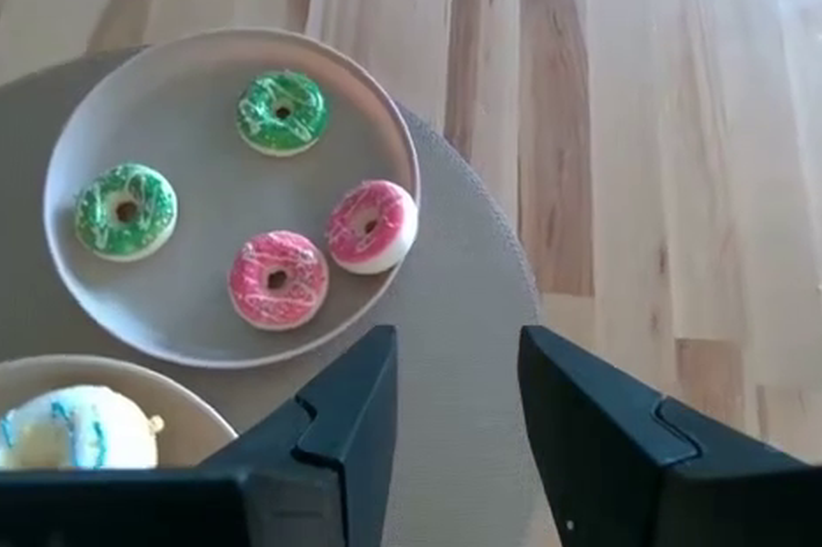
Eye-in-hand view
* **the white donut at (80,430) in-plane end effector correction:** 14.0 centimetres left and 8.8 centimetres down
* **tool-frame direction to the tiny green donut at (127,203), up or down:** down
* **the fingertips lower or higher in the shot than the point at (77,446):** higher
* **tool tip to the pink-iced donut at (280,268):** 19.0 centimetres
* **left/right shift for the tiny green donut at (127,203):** 15.2 centimetres left
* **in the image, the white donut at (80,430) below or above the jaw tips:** below
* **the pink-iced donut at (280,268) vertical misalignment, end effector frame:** 5.2 centimetres down
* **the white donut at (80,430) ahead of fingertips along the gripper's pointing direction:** 8.7 centimetres
